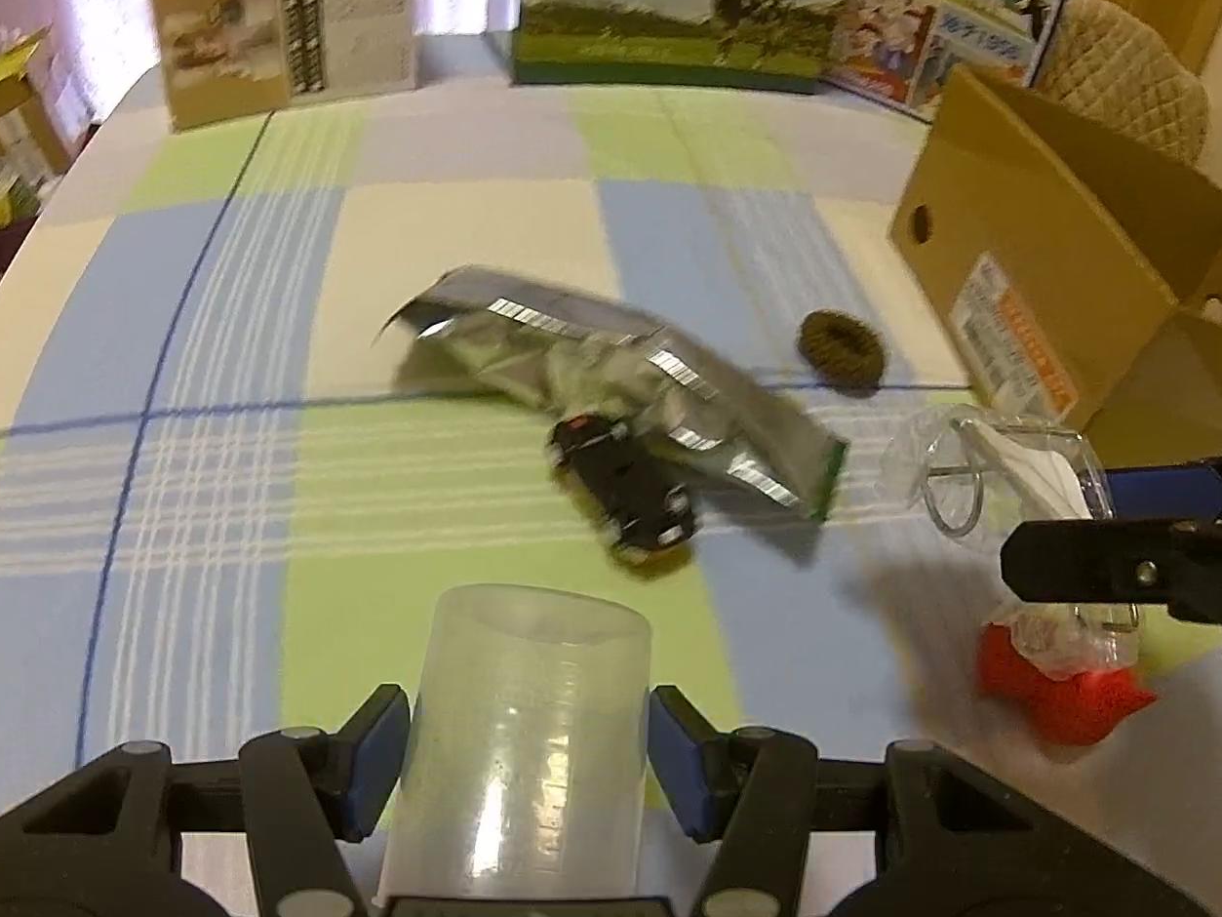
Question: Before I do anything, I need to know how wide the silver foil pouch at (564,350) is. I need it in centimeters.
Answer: 4.1 cm

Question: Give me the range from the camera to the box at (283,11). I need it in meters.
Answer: 0.372 m

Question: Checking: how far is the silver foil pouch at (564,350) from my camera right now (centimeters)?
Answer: 25.6 cm

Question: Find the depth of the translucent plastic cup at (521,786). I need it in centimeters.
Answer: 12.9 cm

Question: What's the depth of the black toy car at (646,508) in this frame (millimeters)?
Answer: 247 mm

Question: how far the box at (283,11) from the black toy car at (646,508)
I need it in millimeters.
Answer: 411 mm

